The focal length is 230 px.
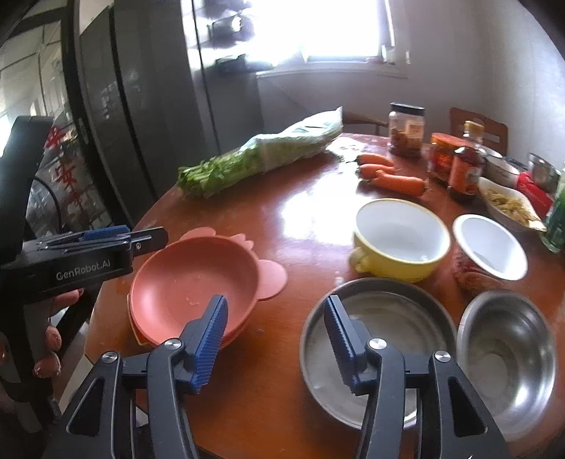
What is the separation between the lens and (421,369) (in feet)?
0.208

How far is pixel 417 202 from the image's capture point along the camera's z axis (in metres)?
0.337

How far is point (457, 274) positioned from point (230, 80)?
3.862 feet

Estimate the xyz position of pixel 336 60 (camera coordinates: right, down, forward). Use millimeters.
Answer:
(340, -1058, 1091)

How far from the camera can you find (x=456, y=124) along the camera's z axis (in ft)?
2.779

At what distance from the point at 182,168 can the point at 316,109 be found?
1.144m

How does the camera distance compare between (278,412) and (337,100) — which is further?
(337,100)

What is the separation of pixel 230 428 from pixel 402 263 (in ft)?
0.654

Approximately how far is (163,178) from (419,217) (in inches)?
46.73

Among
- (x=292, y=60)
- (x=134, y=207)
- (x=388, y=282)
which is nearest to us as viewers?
(x=388, y=282)

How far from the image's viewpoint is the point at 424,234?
23.2 cm

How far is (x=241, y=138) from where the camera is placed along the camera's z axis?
1.136 m

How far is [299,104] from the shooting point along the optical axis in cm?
127.0

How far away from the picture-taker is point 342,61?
3.418ft

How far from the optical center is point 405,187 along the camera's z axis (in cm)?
34.1

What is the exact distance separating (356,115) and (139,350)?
1438 mm

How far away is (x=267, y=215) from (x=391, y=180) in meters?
0.223

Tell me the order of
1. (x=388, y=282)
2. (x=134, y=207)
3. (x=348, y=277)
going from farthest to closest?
(x=134, y=207) > (x=348, y=277) > (x=388, y=282)

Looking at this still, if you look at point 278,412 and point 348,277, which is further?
point 348,277

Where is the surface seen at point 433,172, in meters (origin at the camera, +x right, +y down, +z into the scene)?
(0.319, -0.125, 0.393)

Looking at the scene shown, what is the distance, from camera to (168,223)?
1.150ft

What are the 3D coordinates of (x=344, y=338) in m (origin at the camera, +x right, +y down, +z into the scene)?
(0.026, 0.045, 0.084)

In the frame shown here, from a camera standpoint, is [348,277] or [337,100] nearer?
[348,277]
